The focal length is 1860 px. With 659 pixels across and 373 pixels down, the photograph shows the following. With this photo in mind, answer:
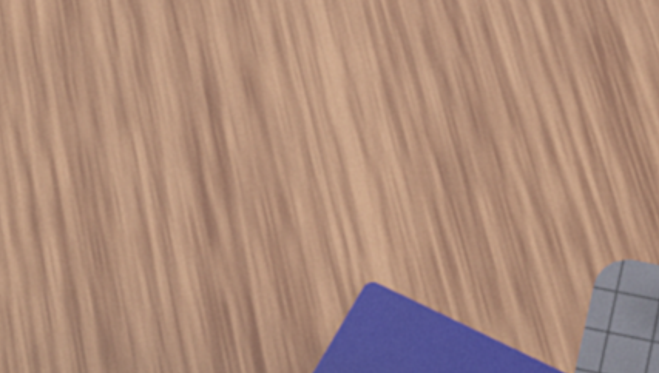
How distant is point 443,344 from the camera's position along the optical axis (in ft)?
1.828

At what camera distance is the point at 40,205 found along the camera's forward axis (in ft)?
1.940

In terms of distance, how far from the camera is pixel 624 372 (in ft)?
1.801

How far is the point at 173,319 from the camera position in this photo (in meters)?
0.570

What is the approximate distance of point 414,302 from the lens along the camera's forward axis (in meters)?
0.564

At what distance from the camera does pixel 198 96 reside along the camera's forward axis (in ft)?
1.980

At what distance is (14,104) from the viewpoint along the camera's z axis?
0.608 meters
